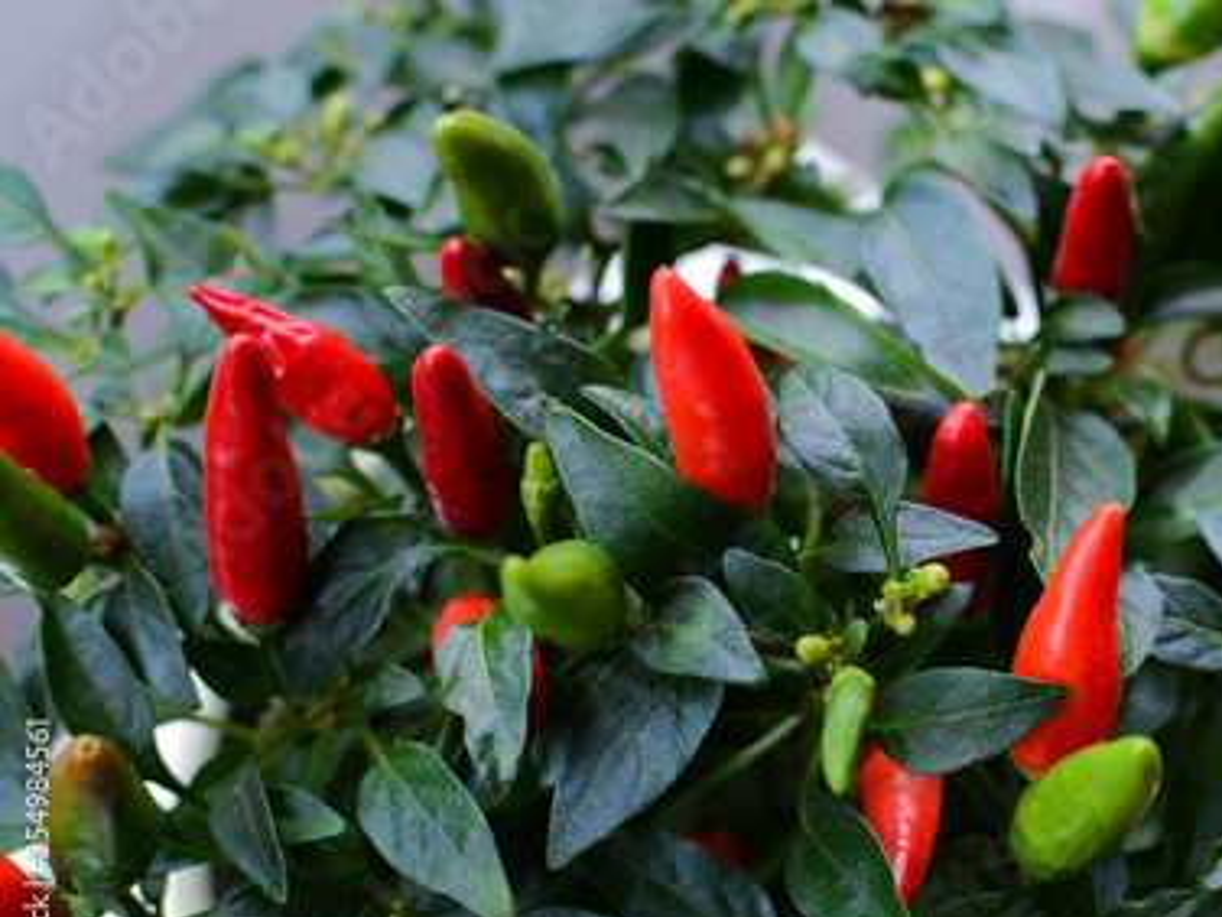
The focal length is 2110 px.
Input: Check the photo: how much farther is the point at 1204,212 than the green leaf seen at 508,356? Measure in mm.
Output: roughly 84 millimetres
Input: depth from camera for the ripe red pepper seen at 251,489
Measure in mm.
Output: roughly 302 millimetres
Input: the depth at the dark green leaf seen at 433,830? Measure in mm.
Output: roughly 295 millimetres
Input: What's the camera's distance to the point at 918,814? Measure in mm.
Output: roughly 303 millimetres
